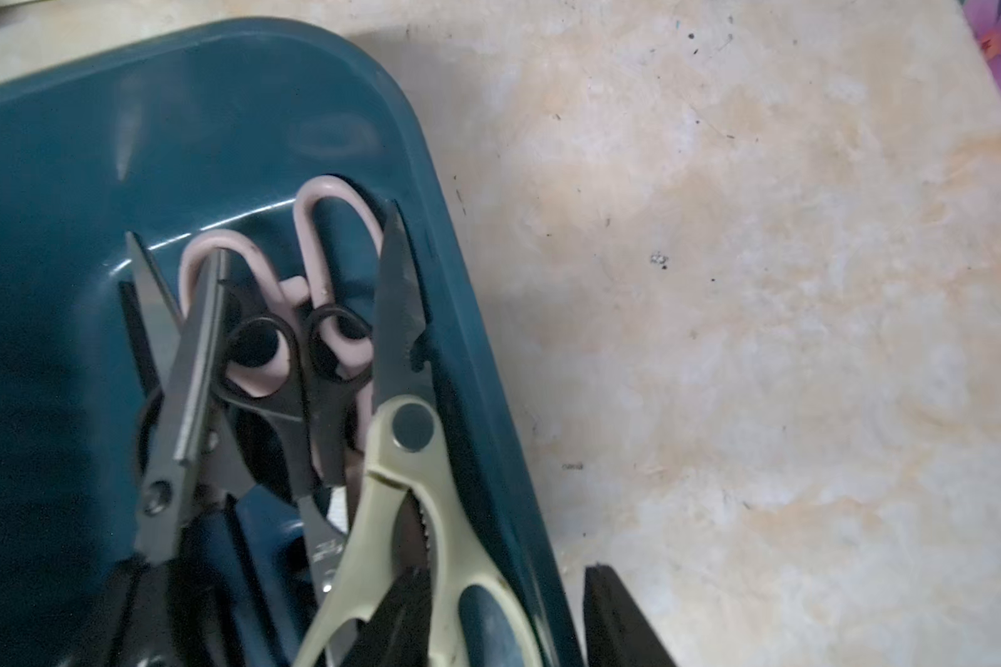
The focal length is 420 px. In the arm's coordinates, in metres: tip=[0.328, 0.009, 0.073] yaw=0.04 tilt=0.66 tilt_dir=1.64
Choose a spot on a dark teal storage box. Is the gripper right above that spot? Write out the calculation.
Dark teal storage box: at (174, 133)
Where the gripper would land: (501, 539)
Offset right in the image ≈ -0.106 m
Offset up in the image ≈ 0.123 m
Image right, in the arm's axes = (cos(yaw), sin(yaw)) = (cos(0.04), sin(0.04)) = (0.999, 0.040)
Image up, in the arm's axes = (-sin(yaw), cos(yaw)) = (-0.040, 0.999)
Move = offset right × image right + offset up × image up = -0.106 × (0.999, 0.040) + 0.123 × (-0.040, 0.999) = (-0.111, 0.119) m
Target = tip + move = (0.328, 0.009) + (-0.111, 0.119) = (0.217, 0.128) m
Length of the move = √((-0.111)² + 0.119²) = 0.163 m
Lined up (within 0.02 m)? 0.163 ≥ 0.02, so no
